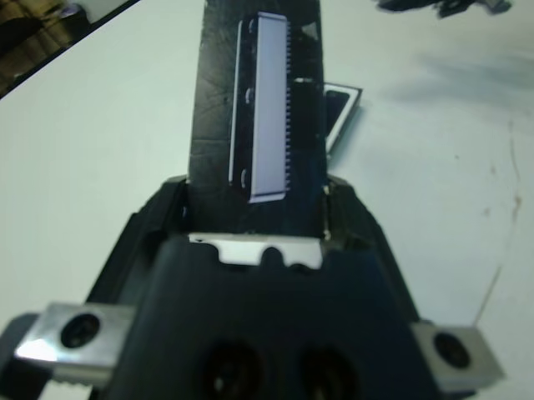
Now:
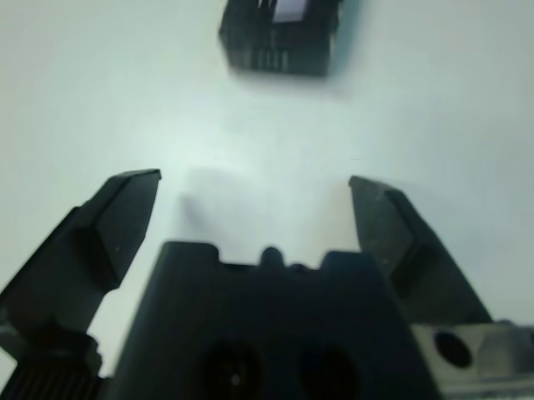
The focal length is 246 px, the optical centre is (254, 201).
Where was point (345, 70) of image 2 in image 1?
[341, 172]
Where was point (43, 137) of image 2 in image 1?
[175, 171]
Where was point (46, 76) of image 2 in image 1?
[183, 141]
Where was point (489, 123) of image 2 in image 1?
[412, 212]
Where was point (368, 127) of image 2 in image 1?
hidden
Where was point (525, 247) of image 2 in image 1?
[422, 278]
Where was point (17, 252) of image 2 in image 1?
hidden
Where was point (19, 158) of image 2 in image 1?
[158, 178]
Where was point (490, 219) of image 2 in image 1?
[403, 259]
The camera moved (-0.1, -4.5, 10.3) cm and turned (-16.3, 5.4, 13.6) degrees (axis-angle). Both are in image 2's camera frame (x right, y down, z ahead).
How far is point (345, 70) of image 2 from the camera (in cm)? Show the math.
Same point in image 1: (341, 172)
Lens distortion: small
Without the rotation = (341, 172) rotated by (16.3, -5.4, -13.6) degrees = (304, 80)
Disparity in x = 304 - 345 = -41 px
Pixels from centre = 304 - 254 = 50 px
Depth = (focal length * move right - pixels from centre * move ahead) / disparity = (246 * (-0.1) - 50 * 10.3) / (-41) = (-24.6 - 515) / (-41) = -539.6 / (-41) = 13.2 cm
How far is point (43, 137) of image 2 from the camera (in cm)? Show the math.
Same point in image 1: (175, 171)
Lens distortion: small
Without the rotation = (175, 171) rotated by (16.3, -5.4, -13.6) degrees = (128, 119)
Disparity in x = 128 - 43 = 85 px
Pixels from centre = 128 - 254 = -126 px
Depth = (focal length * move right - pixels from centre * move ahead) / disparity = (246 * (-0.1) - (-126) * 10.3) / 85 = (-24.6 - (-1297.8)) / 85 = 1273.2 / 85 = 15.0 cm
